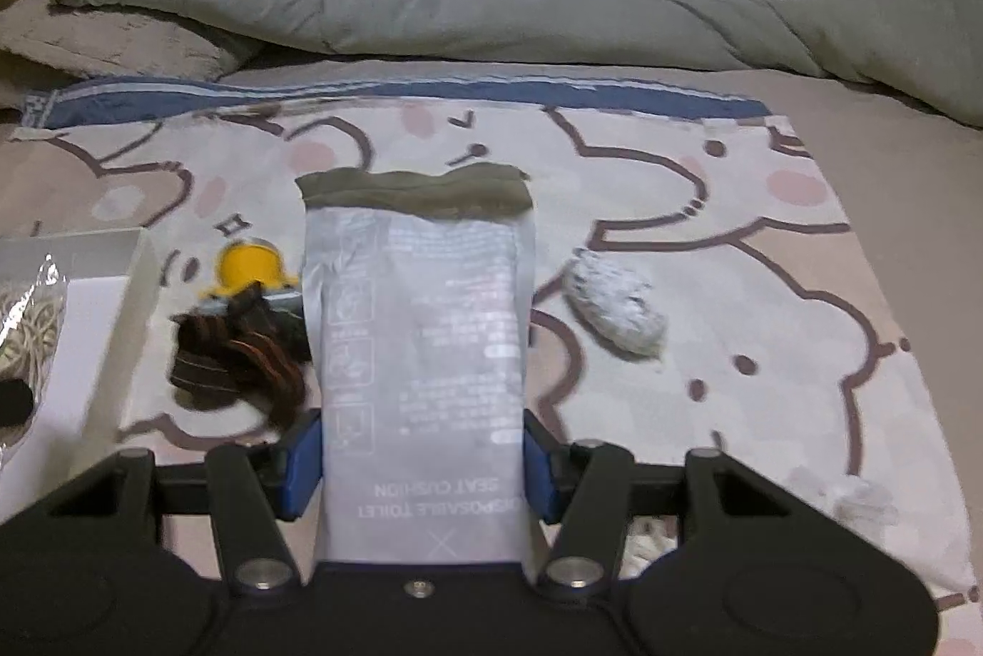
### If I'm looking into the lens and want the white yarn ball moved next to the grey toilet seat cushion packet at (420,337), do I move it to my left or right?
1) right
2) left
1)

### If the robot visits the grey toilet seat cushion packet at (420,337) first and then the white yarn ball, which way does it travel between them, left or right?
1) right
2) left
1)

### If a lamp at the camera lit two equally pale objects, which would get less light, the white yarn ball or the grey toilet seat cushion packet at (420,337)?
1) the white yarn ball
2) the grey toilet seat cushion packet
1)

### If the only one of the grey toilet seat cushion packet at (420,337) and the white yarn ball left unmoved is the one nearest the lens, is the grey toilet seat cushion packet at (420,337) left unmoved?
1) no
2) yes
2)

### If I flick the bag at (3,326) sideways toward whichever left-or-right border of the image is closest, does it go left or right?
1) left
2) right
1)

